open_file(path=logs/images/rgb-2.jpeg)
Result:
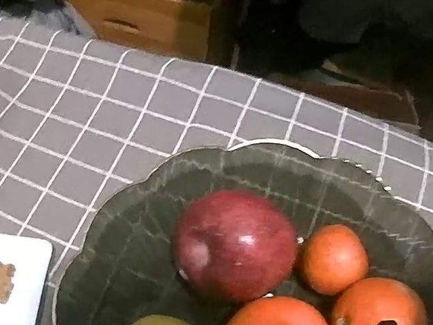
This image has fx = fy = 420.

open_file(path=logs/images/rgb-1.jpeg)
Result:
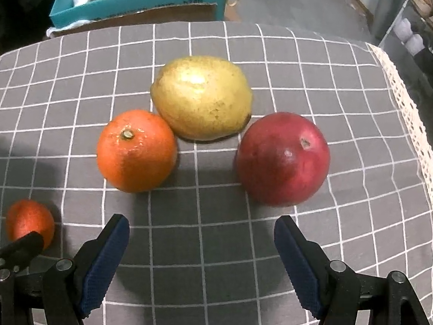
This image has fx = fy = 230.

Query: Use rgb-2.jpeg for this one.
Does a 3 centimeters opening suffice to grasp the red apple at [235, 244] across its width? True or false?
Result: False.
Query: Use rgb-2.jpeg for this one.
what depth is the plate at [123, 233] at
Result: Approximately 27.1 centimeters.
